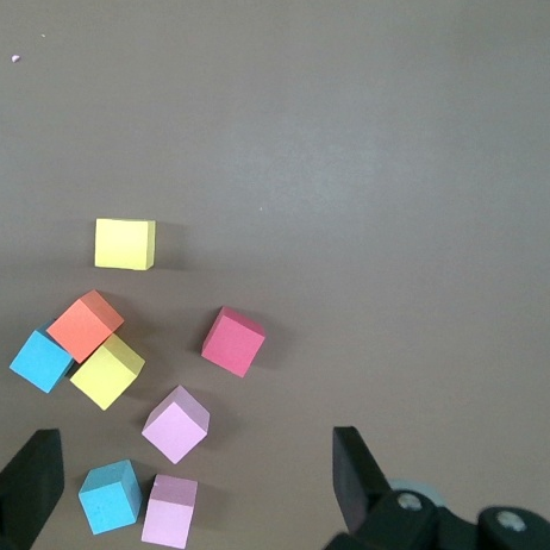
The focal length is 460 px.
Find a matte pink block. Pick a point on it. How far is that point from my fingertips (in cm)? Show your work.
Where the fingertips would meet: at (198, 434), depth ~ 16.4 cm
Matte pink block: at (235, 338), depth ~ 56.4 cm
Ahead = object depth - fingertip depth = 56.4 - 16.4 = 40.0 cm
Right of the fingertips ~ 1.8 cm
Down from the fingertips ~ 2.9 cm
Total distance = sqrt(ahead**2 + right**2 + down**2) = sqrt(40.0**2 + 1.8**2 + 2.9**2) = 40.1 cm
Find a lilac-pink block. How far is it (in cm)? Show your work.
Location: (176, 424)
Edge pixels: (156, 446), (198, 404)
Span in the image = sqrt((198 - 156)**2 + (446 - 404)**2) = 59 px
Physical span ~ 7.4 cm
Depth = focal length * physical span / span in the image = 460 * 7.4 / 59 = 57.7 cm
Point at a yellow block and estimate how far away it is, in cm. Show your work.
Location: (113, 366)
Edge pixels: (87, 394), (130, 348)
Span in the image = sqrt((130 - 87)**2 + (394 - 348)**2) = 63 px
Physical span ~ 7.8 cm
Depth = focal length * physical span / span in the image = 460 * 7.8 / 63 = 57.0 cm
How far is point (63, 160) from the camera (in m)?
0.599
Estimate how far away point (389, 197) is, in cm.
59.9
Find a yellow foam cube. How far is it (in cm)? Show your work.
Location: (124, 245)
Edge pixels: (124, 268), (126, 220)
Span in the image = sqrt((126 - 124)**2 + (268 - 220)**2) = 48 px
Physical span ~ 5.7 cm
Depth = focal length * physical span / span in the image = 460 * 5.7 / 48 = 54.6 cm
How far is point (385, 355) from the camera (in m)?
0.625
